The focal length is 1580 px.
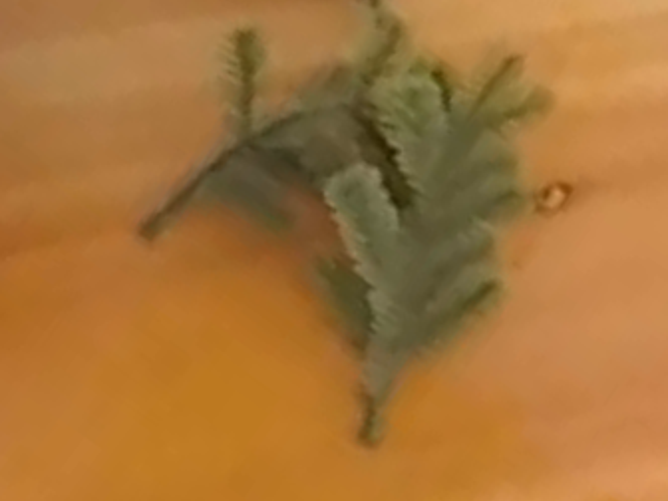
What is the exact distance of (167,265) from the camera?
37.4cm

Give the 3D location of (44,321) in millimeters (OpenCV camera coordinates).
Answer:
(-66, 16, 364)

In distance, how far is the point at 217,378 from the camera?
35.8 cm

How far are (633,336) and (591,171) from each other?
0.159 ft

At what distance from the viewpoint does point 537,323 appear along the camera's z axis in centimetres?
35.6

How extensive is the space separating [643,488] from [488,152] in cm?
8.4

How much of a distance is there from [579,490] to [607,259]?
0.193ft

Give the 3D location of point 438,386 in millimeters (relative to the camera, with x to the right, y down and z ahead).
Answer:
(23, 30, 349)

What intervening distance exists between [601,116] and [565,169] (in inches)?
0.78

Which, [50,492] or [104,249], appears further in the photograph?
[104,249]

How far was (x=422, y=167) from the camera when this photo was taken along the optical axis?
35.9 centimetres

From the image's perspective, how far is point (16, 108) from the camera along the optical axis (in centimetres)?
39.9

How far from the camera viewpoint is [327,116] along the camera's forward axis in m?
0.37

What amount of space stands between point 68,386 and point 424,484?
82 millimetres

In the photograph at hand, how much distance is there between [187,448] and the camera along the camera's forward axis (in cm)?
34.8

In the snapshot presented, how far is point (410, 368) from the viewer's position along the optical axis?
0.35m

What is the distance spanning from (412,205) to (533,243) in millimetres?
34

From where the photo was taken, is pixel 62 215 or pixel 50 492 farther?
pixel 62 215

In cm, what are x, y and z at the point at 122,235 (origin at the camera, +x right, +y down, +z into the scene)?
(-5.0, -0.4, 37.9)

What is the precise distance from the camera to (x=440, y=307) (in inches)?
13.88
